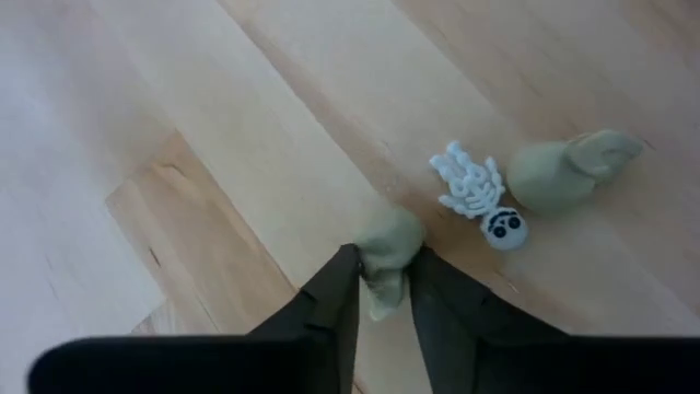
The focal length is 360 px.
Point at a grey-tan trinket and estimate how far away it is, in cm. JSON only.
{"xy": [385, 251], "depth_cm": 10.2}
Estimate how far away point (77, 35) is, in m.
0.146
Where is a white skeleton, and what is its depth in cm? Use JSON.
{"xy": [476, 195], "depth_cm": 10.2}
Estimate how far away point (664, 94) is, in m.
0.102
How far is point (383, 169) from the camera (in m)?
0.118
